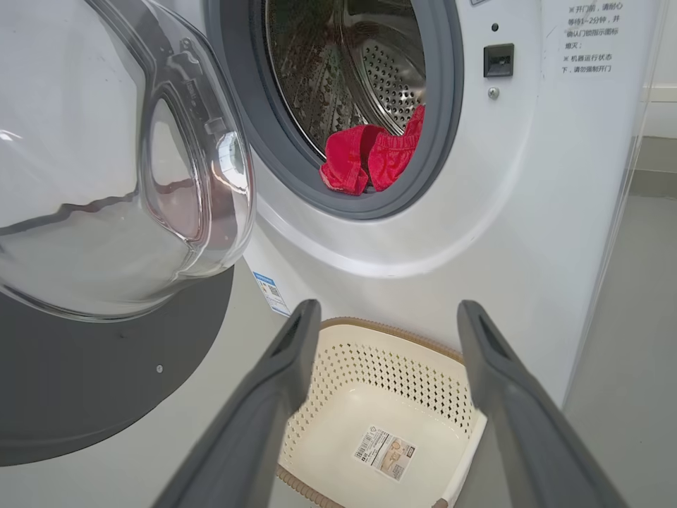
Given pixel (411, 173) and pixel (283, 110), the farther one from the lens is pixel (283, 110).
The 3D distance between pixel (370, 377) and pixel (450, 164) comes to 0.378 m.
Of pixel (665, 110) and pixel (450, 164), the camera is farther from pixel (665, 110).
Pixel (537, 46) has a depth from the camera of 0.213 m.
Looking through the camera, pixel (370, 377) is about 0.557 m away.
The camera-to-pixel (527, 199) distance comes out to 0.263 m.
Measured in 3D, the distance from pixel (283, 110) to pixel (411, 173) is 0.259 m.
